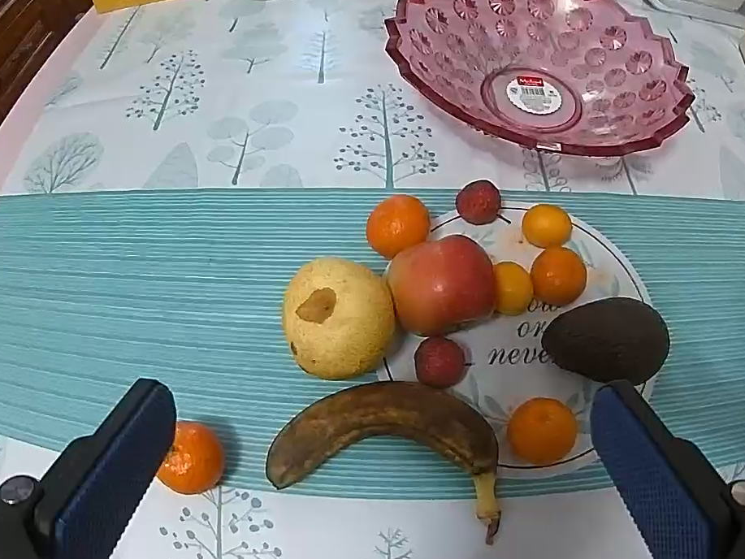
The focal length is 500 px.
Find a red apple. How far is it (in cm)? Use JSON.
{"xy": [441, 281], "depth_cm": 28.3}
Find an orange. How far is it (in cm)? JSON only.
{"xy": [192, 465], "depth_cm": 24.9}
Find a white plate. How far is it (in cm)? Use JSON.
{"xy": [508, 369], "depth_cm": 30.8}
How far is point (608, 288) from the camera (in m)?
0.34
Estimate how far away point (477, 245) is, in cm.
30.1
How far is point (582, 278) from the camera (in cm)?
31.2
